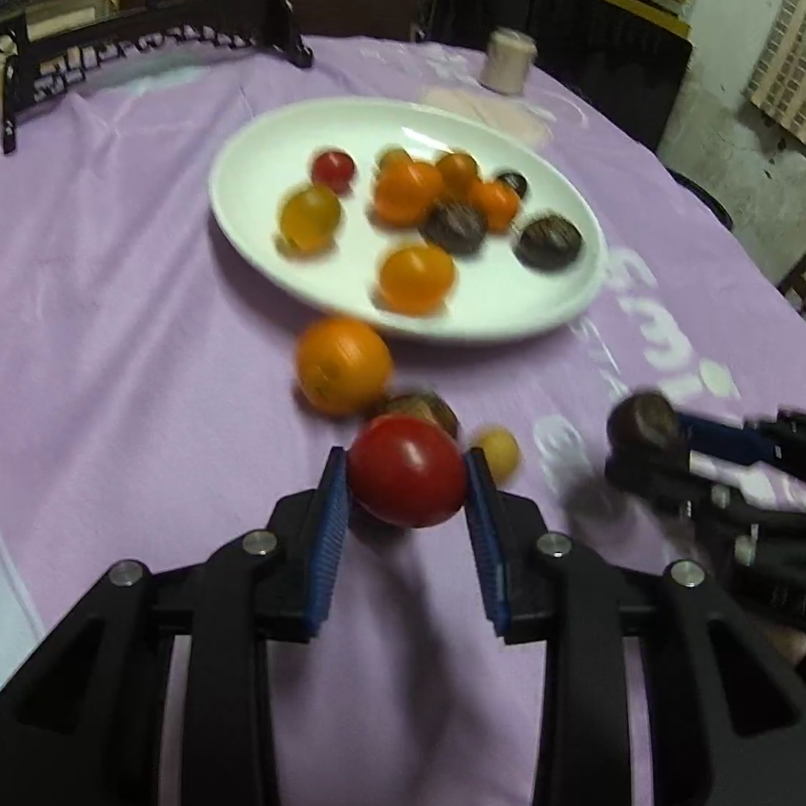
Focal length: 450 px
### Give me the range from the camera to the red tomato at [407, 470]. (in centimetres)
10.1

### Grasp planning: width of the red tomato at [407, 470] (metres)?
0.028

